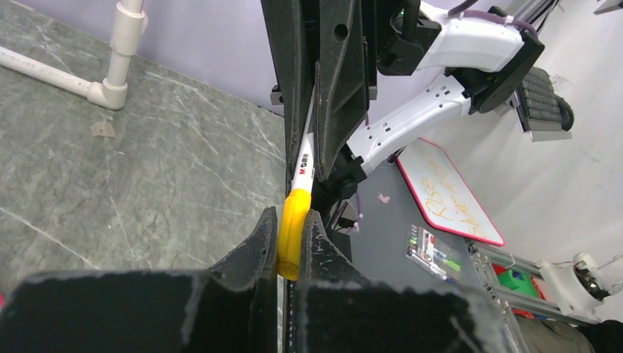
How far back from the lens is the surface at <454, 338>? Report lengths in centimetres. Roughly 3.0cm
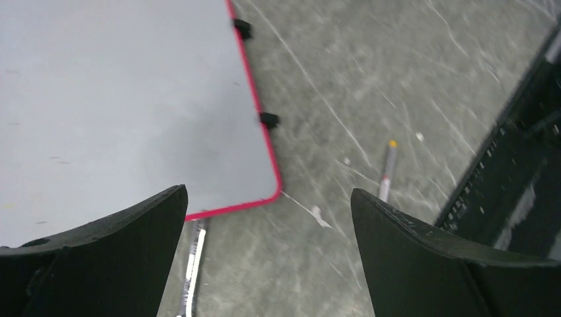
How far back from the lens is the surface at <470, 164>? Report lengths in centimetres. Roughly 37.6cm
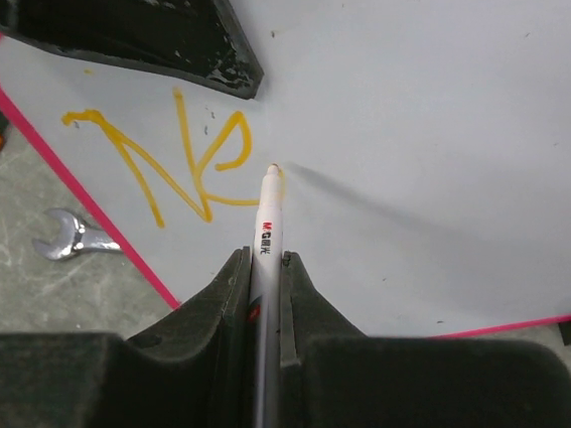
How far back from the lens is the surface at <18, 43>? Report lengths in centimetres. Roughly 15.4cm
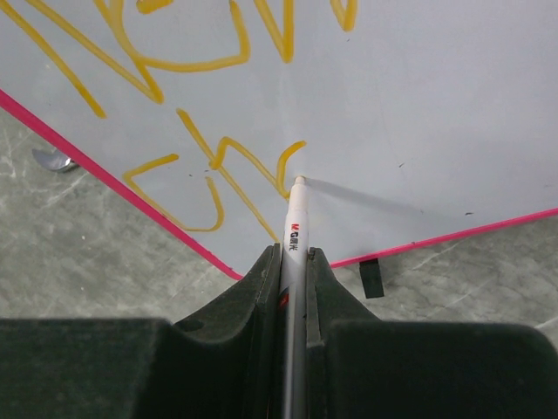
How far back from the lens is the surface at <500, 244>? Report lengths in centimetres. Roughly 24.9cm
